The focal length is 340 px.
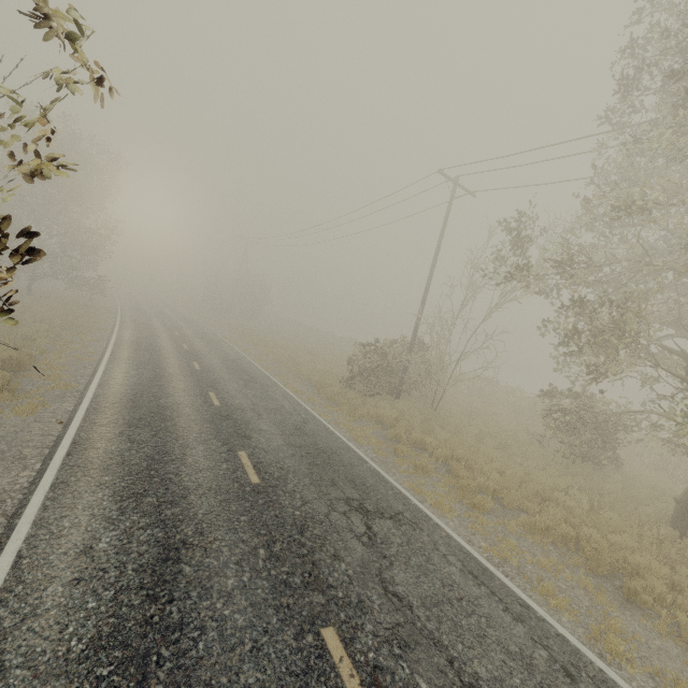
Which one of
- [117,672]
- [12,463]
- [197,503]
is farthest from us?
[12,463]

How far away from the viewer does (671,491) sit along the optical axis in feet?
41.9

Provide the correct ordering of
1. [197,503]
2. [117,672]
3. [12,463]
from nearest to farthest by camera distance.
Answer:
1. [117,672]
2. [197,503]
3. [12,463]

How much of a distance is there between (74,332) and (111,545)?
18.2m

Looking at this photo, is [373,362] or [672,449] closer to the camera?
[672,449]

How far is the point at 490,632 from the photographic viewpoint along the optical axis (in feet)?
16.0

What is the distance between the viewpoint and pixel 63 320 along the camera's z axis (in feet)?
69.6

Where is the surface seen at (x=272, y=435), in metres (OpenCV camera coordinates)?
(-2.09, 2.69, 10.07)

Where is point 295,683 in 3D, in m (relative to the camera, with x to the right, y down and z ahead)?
(-0.52, 3.60, 3.65)

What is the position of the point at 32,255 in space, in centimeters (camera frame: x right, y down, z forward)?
(-164, -47, 181)

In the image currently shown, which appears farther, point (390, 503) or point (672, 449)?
point (672, 449)

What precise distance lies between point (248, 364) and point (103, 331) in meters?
9.89

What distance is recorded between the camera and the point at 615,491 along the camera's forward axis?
1145 cm

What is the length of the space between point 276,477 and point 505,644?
4934 mm

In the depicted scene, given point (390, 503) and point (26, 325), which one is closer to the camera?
point (390, 503)

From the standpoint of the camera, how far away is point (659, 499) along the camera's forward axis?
11375 millimetres

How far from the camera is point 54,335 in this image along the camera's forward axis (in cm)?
1762

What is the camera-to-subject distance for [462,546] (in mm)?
6848

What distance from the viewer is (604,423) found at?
12398mm

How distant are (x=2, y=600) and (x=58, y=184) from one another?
28.9 m

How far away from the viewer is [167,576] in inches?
183

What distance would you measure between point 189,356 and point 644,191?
60.8 feet

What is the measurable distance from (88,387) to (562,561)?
14.0 metres
